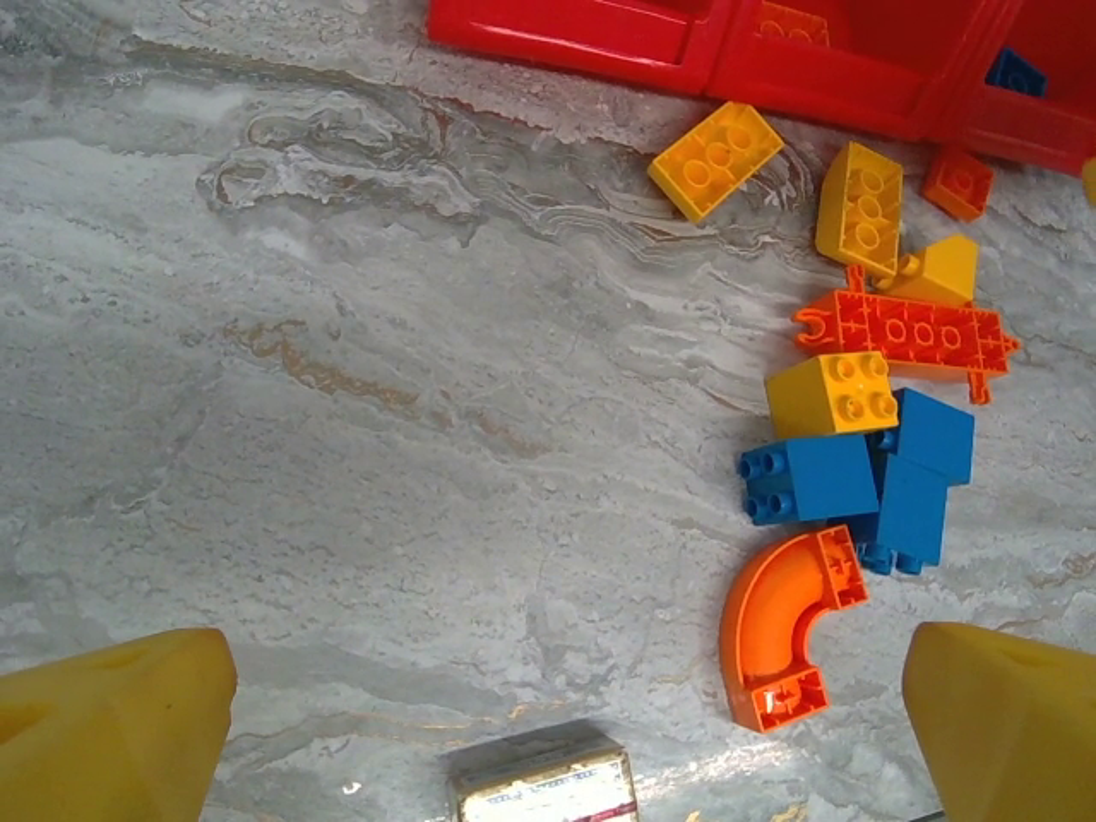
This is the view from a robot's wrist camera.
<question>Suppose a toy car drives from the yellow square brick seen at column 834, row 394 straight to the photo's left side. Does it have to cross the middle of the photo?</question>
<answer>yes</answer>
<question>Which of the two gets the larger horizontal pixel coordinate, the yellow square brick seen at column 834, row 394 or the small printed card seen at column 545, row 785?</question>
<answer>the yellow square brick</answer>
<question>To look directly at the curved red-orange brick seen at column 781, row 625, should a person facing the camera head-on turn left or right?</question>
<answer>left</answer>
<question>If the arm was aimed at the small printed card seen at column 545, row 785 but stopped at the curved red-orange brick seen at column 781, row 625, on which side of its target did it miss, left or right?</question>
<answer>right</answer>
